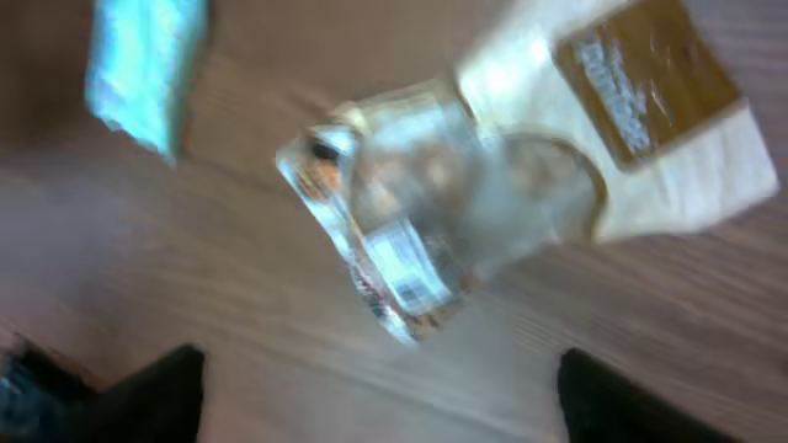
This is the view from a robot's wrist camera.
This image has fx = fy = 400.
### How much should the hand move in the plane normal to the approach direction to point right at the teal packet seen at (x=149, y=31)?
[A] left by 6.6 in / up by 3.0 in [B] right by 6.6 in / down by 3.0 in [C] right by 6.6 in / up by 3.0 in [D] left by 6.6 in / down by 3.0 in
[A]

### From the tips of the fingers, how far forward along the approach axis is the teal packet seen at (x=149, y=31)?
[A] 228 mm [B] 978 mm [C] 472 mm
[A]

